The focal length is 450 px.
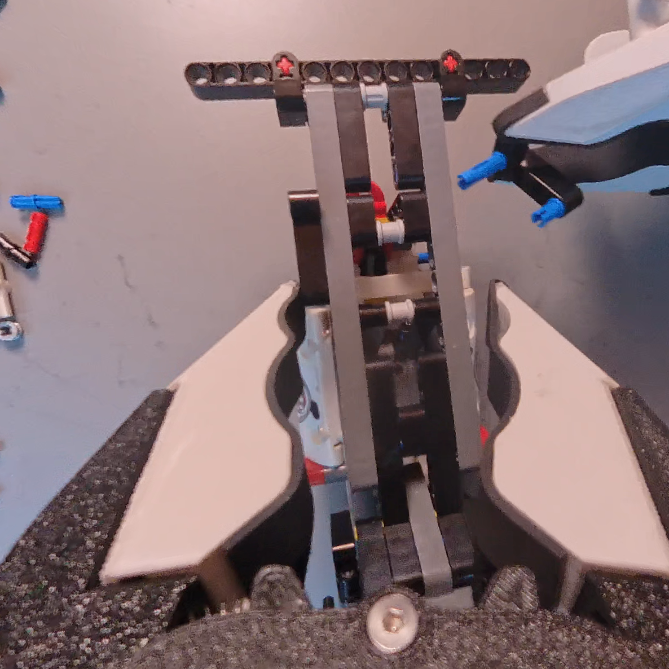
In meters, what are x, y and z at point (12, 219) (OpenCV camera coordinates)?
(-0.121, -0.045, 0.202)

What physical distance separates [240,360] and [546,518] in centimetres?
6.9

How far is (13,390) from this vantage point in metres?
0.203

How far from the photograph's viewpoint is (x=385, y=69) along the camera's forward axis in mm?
132

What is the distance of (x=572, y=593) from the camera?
0.059m

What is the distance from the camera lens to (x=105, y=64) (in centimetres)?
20.0

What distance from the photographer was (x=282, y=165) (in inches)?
7.91

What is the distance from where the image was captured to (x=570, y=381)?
8.8 centimetres

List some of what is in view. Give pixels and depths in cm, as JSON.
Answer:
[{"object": "lego model", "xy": [386, 322], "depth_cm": 13.0}, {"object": "small black connector", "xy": [538, 175], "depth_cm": 13.3}, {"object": "black cross beam", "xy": [356, 76], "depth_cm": 13.3}]

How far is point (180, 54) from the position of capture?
20.0 cm

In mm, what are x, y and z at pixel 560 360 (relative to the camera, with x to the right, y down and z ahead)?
(52, 6, 94)

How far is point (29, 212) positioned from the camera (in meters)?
0.201
